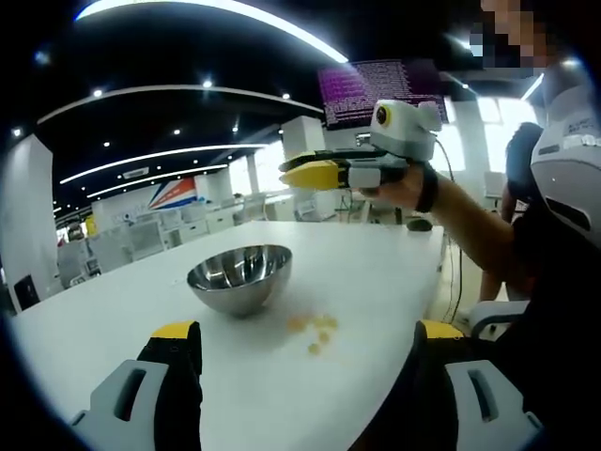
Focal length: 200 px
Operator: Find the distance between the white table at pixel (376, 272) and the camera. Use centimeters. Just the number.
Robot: 43.3
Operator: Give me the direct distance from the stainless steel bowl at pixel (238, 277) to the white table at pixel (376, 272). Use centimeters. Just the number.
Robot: 30.9
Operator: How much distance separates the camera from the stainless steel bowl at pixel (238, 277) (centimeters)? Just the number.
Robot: 41.4
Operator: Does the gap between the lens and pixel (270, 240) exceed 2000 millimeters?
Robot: no
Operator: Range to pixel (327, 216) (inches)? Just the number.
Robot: 180.8
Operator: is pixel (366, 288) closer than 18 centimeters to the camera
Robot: no
